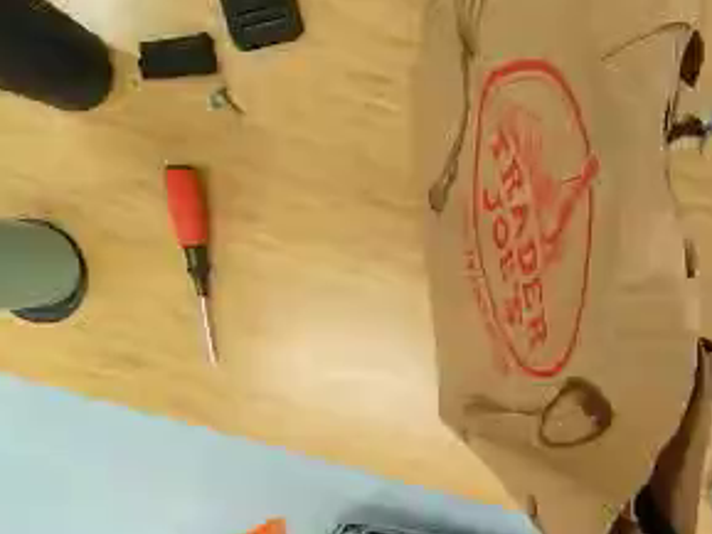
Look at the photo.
red screwdriver in frame: Yes.
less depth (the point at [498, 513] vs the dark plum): Not in frame.
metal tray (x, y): No metal tray visible.
